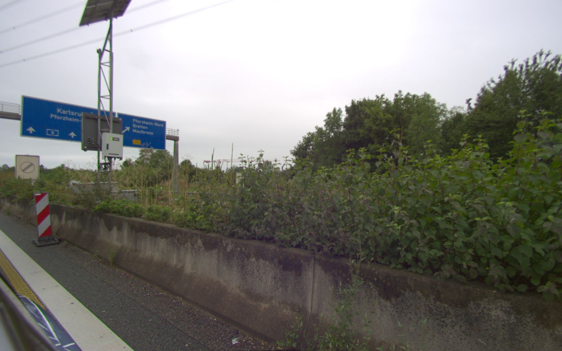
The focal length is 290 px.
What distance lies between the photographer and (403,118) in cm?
3344

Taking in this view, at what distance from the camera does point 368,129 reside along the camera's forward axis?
32952mm

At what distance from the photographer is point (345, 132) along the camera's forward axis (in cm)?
3423

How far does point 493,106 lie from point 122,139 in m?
25.8

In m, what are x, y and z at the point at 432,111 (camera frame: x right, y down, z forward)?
(13.91, -5.49, 26.05)

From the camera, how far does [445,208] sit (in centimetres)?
230

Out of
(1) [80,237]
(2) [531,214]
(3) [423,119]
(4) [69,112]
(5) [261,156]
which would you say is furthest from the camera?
(4) [69,112]

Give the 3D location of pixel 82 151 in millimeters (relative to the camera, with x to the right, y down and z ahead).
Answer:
(-5793, -683, 8703)

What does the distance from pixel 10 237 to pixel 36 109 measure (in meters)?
31.7

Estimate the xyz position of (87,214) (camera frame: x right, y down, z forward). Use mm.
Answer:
(-4183, 861, 6451)

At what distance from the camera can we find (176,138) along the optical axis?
4469cm

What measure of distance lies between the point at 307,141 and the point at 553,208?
4092 cm

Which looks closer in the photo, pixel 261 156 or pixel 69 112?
pixel 261 156

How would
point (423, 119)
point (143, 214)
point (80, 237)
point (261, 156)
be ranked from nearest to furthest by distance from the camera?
point (261, 156) < point (143, 214) < point (80, 237) < point (423, 119)

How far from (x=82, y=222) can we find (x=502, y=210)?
7545mm

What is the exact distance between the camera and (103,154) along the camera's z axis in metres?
8.41

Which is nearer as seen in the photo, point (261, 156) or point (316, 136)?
point (261, 156)

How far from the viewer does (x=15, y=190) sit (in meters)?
12.6

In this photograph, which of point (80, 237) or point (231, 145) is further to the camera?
point (80, 237)

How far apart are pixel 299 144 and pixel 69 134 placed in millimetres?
29651

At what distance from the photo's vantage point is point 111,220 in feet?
18.0

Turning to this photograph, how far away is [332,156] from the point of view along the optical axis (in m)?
35.3

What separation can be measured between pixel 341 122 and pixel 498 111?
53.7ft
